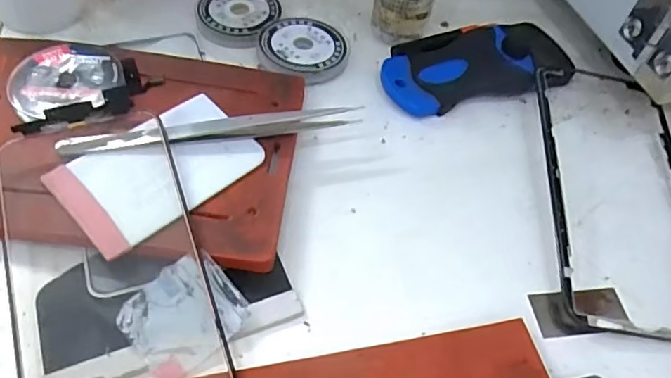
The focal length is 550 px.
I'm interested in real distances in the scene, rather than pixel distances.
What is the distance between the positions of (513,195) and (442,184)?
1.30 inches

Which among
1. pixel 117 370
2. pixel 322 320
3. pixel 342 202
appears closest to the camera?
pixel 117 370

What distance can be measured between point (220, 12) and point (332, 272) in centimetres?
16.5

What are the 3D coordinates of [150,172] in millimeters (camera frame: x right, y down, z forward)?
(-77, -7, 227)

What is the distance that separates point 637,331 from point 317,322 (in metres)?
0.12

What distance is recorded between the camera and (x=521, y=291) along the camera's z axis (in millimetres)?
227

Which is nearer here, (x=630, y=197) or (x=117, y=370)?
(x=117, y=370)

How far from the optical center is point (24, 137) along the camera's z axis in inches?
8.75

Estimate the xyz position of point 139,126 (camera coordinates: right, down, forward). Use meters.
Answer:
(-0.086, -0.028, 0.239)

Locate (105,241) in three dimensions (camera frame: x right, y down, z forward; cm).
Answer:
(-8.7, 2.0, 20.4)

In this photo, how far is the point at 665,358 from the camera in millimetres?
214

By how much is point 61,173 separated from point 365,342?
139mm

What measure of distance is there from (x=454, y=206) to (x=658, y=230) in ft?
0.29

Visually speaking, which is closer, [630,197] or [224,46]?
[630,197]

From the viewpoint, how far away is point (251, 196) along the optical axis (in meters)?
0.23

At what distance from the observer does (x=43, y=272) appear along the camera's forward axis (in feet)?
0.69

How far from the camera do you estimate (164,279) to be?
0.20m

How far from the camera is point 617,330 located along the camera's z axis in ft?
0.71

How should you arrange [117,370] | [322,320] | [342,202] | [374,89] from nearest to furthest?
[117,370], [322,320], [342,202], [374,89]

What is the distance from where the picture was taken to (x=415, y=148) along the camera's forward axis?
0.27 metres

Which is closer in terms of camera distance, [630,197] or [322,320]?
[322,320]

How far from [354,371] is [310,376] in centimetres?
1.6

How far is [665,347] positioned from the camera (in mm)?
216
